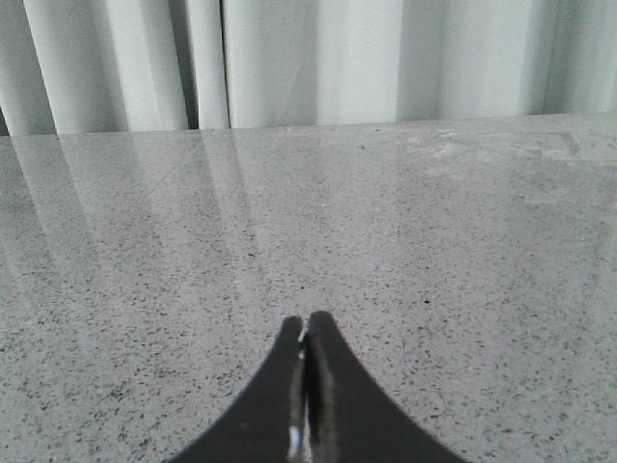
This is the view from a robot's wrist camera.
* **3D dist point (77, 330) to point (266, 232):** 14.8 cm
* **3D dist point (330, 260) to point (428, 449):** 26.1 cm
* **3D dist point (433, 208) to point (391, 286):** 12.3 cm
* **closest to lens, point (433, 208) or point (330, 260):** point (330, 260)
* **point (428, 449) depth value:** 6.3 cm
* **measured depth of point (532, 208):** 37.8 cm
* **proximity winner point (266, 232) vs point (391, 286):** point (391, 286)
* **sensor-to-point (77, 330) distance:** 27.0 cm
